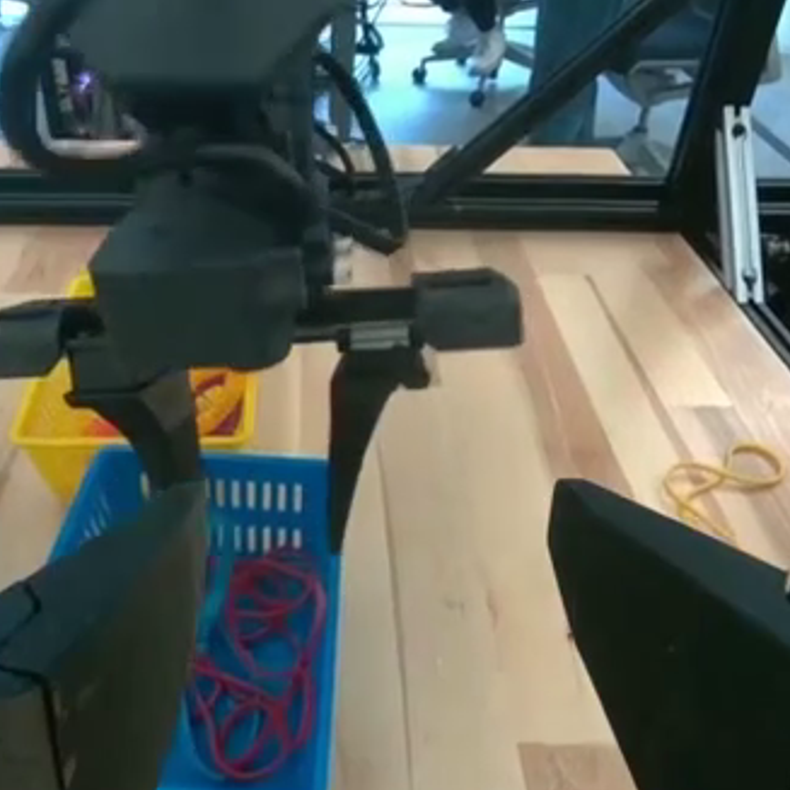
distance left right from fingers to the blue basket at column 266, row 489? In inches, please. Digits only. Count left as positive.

1.3

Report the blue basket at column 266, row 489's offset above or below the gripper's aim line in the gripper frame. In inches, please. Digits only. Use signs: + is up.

-4.4

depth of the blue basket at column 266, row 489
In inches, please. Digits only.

14.0

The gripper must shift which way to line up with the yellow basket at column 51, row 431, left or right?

left

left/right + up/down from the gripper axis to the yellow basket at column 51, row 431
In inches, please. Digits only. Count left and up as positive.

5.7, -4.1

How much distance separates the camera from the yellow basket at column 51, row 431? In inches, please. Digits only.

15.6

